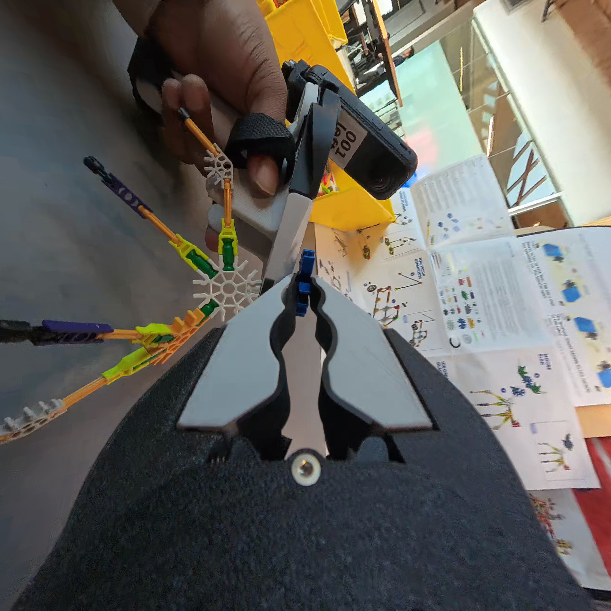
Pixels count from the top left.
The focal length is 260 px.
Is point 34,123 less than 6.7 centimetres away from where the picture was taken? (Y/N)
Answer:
N.
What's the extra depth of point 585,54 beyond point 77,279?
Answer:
318 centimetres.
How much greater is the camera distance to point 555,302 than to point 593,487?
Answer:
8 centimetres.
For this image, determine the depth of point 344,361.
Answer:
8 centimetres.
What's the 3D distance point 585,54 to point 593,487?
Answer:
559 centimetres.
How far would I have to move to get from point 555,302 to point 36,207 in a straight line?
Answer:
61 centimetres.
